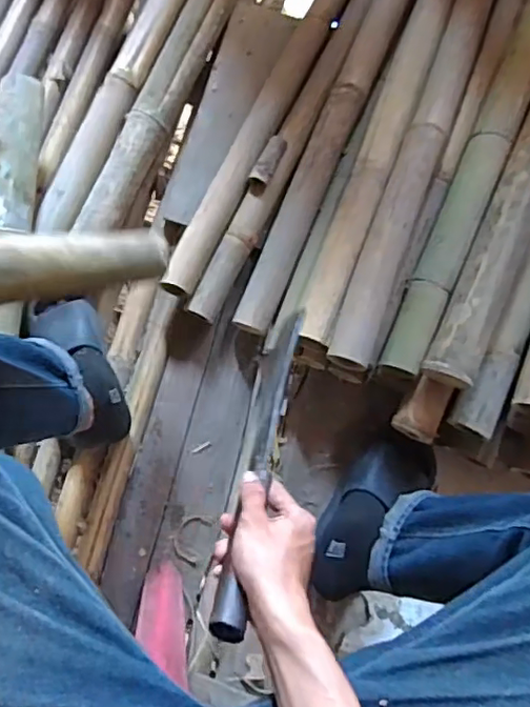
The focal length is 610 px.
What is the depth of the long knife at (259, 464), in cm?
63.3
